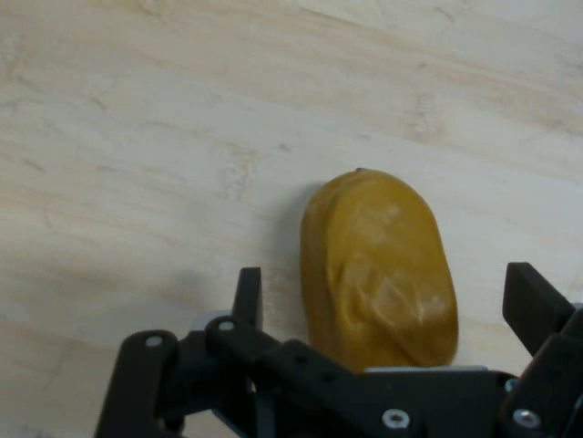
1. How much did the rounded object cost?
Can't tell from the photo.
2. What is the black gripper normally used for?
Grasping and holding objects.
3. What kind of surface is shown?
A light, wood-grained surface.
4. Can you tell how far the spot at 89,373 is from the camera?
Roughly 8.3 in.
